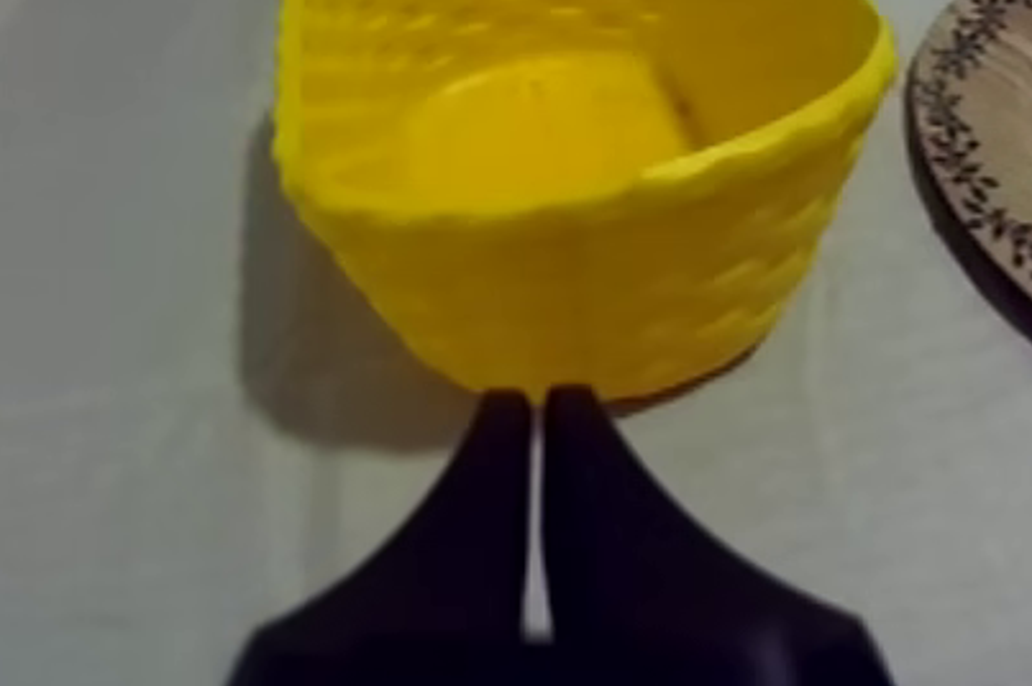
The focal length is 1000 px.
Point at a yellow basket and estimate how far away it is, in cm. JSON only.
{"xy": [585, 49], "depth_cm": 47.7}
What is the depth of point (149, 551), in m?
0.32
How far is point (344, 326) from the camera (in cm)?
37.9
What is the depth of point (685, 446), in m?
0.32
